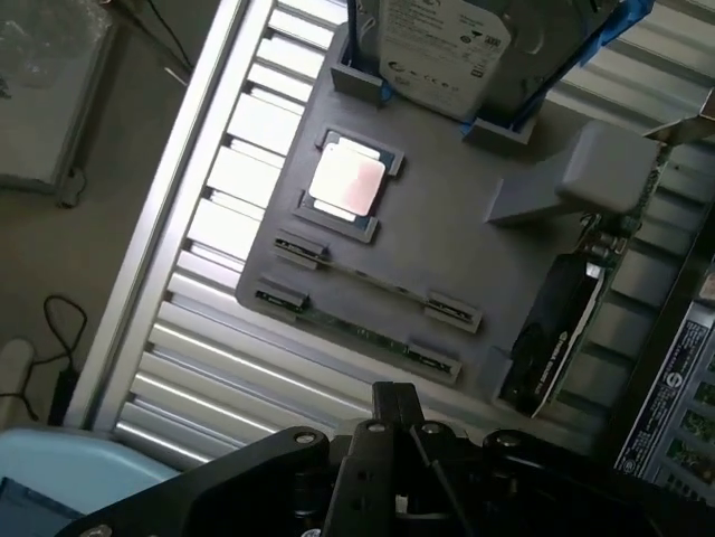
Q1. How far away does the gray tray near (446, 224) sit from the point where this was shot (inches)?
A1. 11.8 inches

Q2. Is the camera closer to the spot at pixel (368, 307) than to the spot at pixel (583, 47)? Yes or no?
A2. no

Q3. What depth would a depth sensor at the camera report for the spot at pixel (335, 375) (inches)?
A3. 12.4 inches

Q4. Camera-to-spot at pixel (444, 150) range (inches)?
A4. 11.7 inches

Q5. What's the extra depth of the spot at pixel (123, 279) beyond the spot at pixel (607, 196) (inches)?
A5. 6.0 inches

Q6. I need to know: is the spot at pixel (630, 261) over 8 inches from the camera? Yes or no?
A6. yes

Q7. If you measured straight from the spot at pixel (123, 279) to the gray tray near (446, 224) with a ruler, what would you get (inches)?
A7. 9.2 inches

